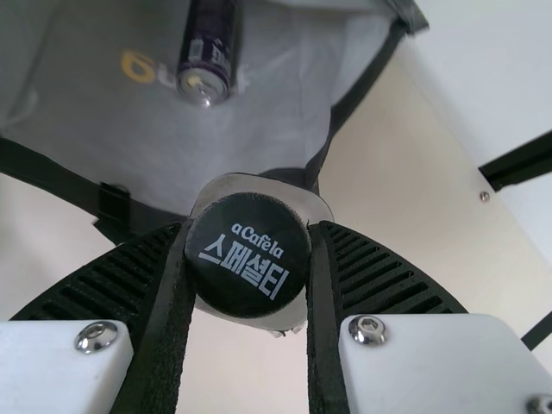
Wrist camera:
Compute the norm of the vector from the surface at x=138, y=53 to the surface at x=376, y=310.

0.378 m

camera to the surface at x=525, y=253 longer than camera to the surface at x=142, y=116?

Yes

What's the z-distance of the surface at x=211, y=212 from the camera?

0.102 m

Determine the distance from the surface at x=323, y=245 to the surface at x=204, y=14.

0.366 m

The surface at x=376, y=310 and the surface at x=204, y=14: which of them is farther from the lens?

The surface at x=204, y=14

depth from camera for the surface at x=323, y=245

0.104 m

Does the surface at x=138, y=53 fall at a range of less than 0.2 m from the camera?

No

